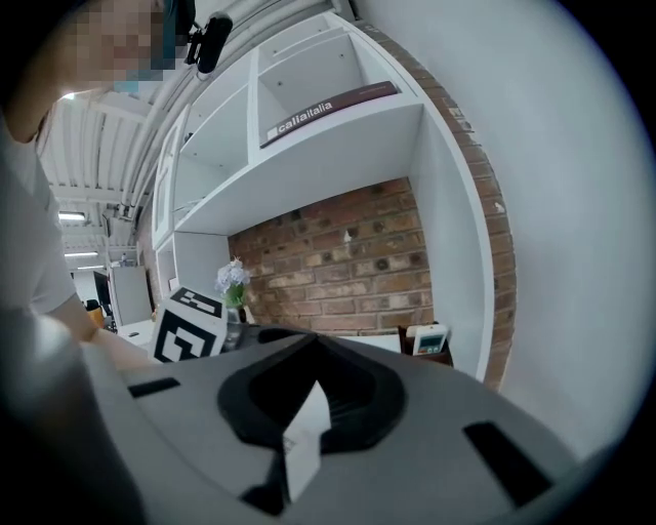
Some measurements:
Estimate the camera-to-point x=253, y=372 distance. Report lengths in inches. 2.2
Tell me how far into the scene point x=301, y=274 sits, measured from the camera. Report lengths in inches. 22.4
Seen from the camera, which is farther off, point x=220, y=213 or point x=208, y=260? point x=208, y=260
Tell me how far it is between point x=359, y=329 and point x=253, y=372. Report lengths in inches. 20.0
